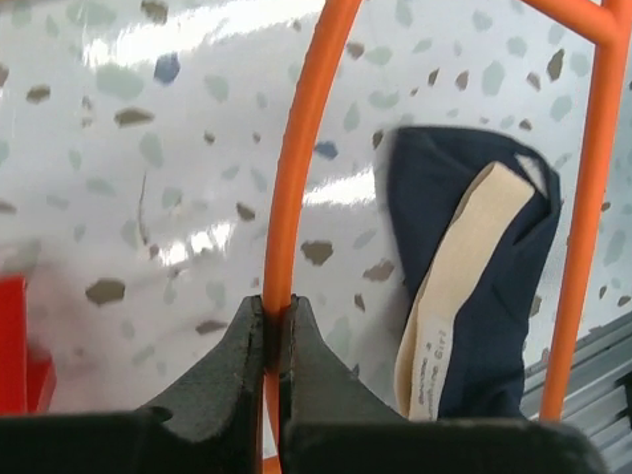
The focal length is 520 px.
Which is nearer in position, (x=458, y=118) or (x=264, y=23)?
(x=264, y=23)

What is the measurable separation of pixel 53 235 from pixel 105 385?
0.278 ft

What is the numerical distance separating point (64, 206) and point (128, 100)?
60 mm

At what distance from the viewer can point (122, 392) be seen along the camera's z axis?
0.914 feet

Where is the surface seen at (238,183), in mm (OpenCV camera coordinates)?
(-42, -29, 276)

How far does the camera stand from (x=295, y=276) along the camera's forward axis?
0.980 feet

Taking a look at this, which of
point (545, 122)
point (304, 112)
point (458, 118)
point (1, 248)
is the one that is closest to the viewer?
point (304, 112)

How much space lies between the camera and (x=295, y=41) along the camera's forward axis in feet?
0.886

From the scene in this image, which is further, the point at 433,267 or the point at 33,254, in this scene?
the point at 433,267

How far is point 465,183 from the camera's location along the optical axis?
315mm

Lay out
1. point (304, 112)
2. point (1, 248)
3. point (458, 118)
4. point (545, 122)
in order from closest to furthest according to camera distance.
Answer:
point (304, 112) → point (1, 248) → point (458, 118) → point (545, 122)

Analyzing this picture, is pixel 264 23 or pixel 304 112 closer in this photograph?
pixel 304 112

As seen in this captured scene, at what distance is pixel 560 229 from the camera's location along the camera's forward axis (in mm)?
360

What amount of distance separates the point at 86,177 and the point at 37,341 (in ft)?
0.284

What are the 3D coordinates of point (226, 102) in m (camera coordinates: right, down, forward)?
(-0.046, -0.069, 0.265)

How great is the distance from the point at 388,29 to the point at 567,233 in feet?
0.630

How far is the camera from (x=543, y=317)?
1.219 ft

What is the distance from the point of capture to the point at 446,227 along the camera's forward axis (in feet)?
1.035

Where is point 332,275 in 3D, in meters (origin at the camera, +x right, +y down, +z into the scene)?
(0.010, 0.022, 0.307)

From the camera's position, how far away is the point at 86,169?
0.249 metres

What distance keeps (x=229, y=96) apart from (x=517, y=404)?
0.270 m

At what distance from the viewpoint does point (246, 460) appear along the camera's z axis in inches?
2.53

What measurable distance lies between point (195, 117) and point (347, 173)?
90 millimetres
